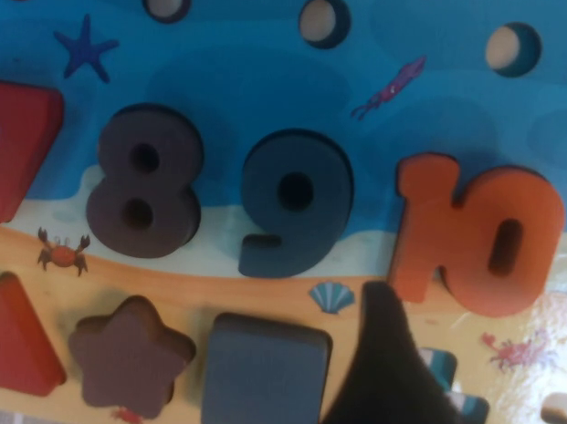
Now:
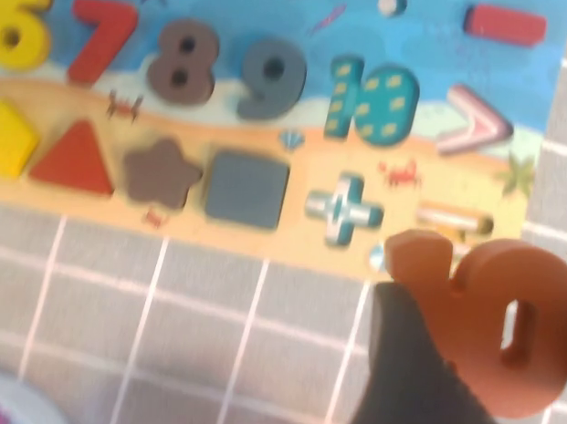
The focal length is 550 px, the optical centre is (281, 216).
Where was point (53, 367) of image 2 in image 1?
out of view
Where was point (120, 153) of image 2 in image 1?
[67, 322]
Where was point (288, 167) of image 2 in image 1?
[328, 341]
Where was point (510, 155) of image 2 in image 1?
out of view
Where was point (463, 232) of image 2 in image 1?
out of view
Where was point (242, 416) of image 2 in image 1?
out of view
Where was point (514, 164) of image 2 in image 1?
out of view
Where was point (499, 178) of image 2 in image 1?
out of view
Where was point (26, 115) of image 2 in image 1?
out of view
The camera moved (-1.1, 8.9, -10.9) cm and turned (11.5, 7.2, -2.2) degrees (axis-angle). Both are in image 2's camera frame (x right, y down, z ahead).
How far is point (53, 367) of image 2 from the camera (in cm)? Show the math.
Match in image 1: out of view, so can't triangulate
Depth by eye ~ 26.7 cm
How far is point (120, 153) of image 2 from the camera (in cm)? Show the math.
Match in image 1: (67, 322)
Lens distortion: small
Without the rotation = (67, 322) rotated by (-11.5, -7.2, 2.2) degrees = (-41, 443)
Parallax in y = 443 - 153 = 290 px
Pixels from centre = 443 - 216 = 227 px
Depth = (focal length * move down - pixels from centre * move ahead) / parallax = (550 * 8.9 - 227 * (-10.9)) / 290 = (4895 - (-2474.3)) / 290 = 7369.3 / 290 = 25.4 cm
